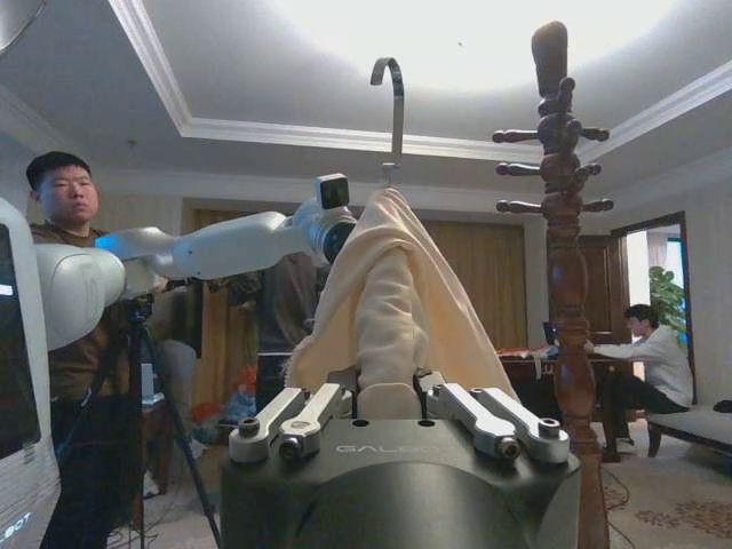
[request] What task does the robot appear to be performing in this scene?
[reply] The robot appears to be handling a cream garment on a hanger, possibly to hang it up.
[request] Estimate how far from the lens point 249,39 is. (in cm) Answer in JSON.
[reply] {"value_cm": 250}
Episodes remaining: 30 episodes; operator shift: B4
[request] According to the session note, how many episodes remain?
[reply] There are 30 episodes remaining.
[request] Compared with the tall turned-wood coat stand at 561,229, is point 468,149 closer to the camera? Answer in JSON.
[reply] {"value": false}
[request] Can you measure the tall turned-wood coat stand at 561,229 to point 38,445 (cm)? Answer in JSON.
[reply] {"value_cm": 100}
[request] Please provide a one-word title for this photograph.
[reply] Hanging
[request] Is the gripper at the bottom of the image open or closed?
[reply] The gripper appears to be partly closed around the fabric, although its fingertips are hidden from view.
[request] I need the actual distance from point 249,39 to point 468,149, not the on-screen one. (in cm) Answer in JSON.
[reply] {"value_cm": 211}
